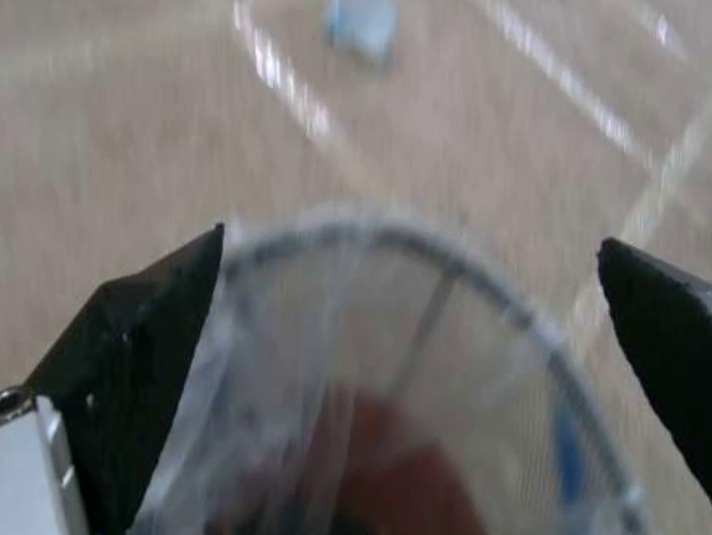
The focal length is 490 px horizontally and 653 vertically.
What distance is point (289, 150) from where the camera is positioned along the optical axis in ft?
2.089

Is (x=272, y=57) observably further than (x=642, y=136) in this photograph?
No

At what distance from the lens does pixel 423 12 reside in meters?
0.902

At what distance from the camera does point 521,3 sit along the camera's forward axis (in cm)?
105.3

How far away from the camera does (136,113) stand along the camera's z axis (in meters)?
0.592

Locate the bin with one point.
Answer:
(394,482)

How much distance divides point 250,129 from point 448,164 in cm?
29.0

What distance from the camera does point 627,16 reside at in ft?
3.956

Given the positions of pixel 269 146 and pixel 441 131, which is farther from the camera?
pixel 441 131

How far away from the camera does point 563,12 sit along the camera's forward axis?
1.100m

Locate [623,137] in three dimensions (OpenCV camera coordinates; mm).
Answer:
(522, -191, 916)

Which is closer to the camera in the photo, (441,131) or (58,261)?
(58,261)

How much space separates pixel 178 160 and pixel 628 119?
86.3 cm

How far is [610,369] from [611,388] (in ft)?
0.074

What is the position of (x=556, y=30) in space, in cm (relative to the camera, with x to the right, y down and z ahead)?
(44.4, -39.4, 104.2)

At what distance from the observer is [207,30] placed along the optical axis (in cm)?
69.8

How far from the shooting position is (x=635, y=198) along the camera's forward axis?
83.0 centimetres

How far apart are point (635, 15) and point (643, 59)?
181mm
